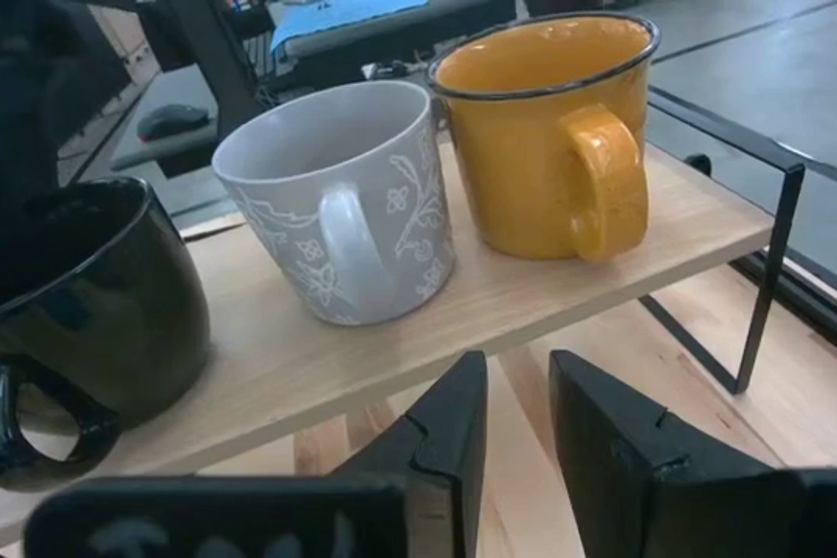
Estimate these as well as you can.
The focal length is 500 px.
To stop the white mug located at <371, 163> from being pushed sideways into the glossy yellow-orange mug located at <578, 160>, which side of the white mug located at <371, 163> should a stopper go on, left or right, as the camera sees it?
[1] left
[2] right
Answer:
[2] right
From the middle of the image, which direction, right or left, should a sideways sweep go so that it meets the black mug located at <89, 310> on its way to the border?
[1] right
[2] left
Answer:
[2] left
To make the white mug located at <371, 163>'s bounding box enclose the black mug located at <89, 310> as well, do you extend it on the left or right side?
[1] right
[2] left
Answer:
[2] left
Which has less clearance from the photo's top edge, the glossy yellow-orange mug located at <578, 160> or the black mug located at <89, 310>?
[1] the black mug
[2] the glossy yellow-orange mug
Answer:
[2] the glossy yellow-orange mug
